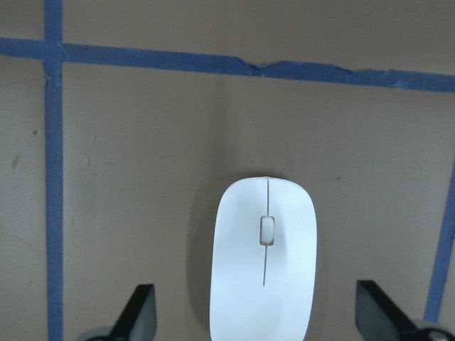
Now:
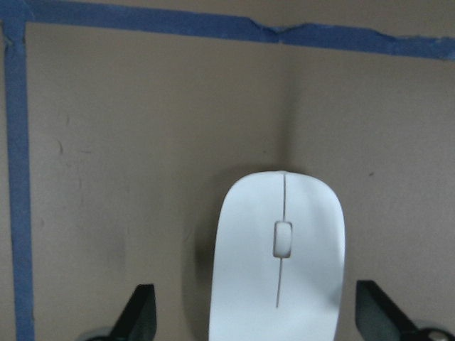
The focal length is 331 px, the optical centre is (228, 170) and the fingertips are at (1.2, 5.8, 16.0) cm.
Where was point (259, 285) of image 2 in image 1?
[248, 268]
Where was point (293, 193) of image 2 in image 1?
[275, 194]
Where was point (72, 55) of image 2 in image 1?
[98, 87]
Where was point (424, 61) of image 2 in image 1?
[376, 89]
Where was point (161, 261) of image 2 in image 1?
[170, 252]
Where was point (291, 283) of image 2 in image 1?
[275, 266]
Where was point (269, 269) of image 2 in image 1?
[256, 255]
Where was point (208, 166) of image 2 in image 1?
[207, 173]
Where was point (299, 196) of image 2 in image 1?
[280, 196]
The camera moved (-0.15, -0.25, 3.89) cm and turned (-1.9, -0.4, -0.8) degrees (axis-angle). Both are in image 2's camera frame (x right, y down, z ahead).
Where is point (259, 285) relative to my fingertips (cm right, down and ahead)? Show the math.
In image 1: (248, 268)
Lens distortion: small
Corrected for the turn = (248, 268) rotated by (1.9, 0.4, 0.8) degrees = (249, 256)
Parallax in y = 256 − 285 = -29 px
Pixels from centre = 256 − 170 = 86 px
Depth = (focal length × move down − pixels from centre × move ahead) ÷ parallax = (331 × (-0.25) − 86 × 3.89) ÷ (-29) = (-82.75 − 334.54) ÷ (-29) = -417.29 ÷ (-29) = 14.4 cm
Right of the camera = (x − centre x) × depth ÷ focal length = (259 − 228) × 14.4 ÷ 331 = 1.3 cm
Down from the camera = (y − centre y) × depth ÷ focal length = (285 − 170) × 14.4 ÷ 331 = 5.0 cm
Offset = (right, down, depth) − fingertips = (1.3, 5.0, 14.4) − (1.2, 5.8, 16.0) = (0.1, -0.8, -1.6) cm
Is that point where the fingertips would close? yes
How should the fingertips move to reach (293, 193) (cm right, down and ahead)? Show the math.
In image 1: (275, 194)
Lens distortion: small
Corrected for the turn = (275, 194) rotated by (1.9, 0.4, 0.8) degrees = (277, 184)
Parallax in x = 277 − 293 = -16 px
Pixels from centre = 277 − 228 = 49 px
Depth = (focal length × move right − pixels from centre × move ahead) ÷ parallax = (331 × (-0.15) − 49 × 3.89) ÷ (-16) = (-49.65 − 190.61) ÷ (-16) = -240.26 ÷ (-16) = 15.0 cm
Right of the camera = (x − centre x) × depth ÷ focal length = (293 − 228) × 15.0 ÷ 331 = 2.9 cm
Down from the camera = (y − centre y) × depth ÷ focal length = (193 − 170) × 15.0 ÷ 331 = 1.0 cm
Offset = (right, down, depth) − fingertips = (2.9, 1.0, 15.0) − (1.2, 5.8, 16.0) = (1.7, -4.8, -1.0) cm
Is that point where the fingertips would close? no
